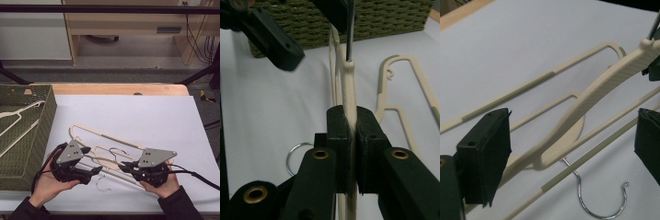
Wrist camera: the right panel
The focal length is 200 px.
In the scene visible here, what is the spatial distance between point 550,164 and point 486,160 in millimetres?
154

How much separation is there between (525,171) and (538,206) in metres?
0.039

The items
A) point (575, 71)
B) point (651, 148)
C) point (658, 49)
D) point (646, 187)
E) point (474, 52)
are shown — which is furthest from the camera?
point (474, 52)

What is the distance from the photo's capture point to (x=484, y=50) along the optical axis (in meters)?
0.364

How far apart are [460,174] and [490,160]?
1.2 centimetres

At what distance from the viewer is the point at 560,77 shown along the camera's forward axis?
0.310 m

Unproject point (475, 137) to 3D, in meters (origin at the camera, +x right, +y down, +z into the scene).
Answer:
(-0.028, 0.011, 0.075)

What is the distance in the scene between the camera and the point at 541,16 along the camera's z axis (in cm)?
43.1

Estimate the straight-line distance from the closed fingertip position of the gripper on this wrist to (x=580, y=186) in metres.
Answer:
0.120

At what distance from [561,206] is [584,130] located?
9.3cm

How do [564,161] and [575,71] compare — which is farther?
[575,71]

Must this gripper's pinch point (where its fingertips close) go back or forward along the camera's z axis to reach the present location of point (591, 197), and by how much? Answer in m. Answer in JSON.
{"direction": "forward", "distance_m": 0.086}

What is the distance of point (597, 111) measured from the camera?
26.7 cm

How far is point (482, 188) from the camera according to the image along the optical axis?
0.073 metres

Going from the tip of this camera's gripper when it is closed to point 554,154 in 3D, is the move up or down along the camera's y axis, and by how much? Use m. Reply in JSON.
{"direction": "down", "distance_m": 0.044}

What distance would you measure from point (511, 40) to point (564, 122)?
0.305 meters

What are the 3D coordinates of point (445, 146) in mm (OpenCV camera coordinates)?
(-128, 44, 243)

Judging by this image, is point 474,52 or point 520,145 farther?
point 474,52

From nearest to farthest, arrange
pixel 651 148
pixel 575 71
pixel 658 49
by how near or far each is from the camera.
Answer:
1. pixel 651 148
2. pixel 658 49
3. pixel 575 71

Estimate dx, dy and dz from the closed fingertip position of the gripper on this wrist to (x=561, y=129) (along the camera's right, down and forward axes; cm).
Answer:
(-0.4, 0.5, 1.2)

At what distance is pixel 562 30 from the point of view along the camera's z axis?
1.296ft

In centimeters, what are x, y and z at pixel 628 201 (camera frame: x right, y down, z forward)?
(7.8, 9.0, 19.5)

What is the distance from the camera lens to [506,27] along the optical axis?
0.410m

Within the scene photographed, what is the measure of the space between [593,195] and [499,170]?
0.144m

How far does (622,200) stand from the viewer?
195 millimetres

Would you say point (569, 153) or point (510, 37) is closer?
point (569, 153)

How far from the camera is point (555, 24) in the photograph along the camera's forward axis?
411 millimetres
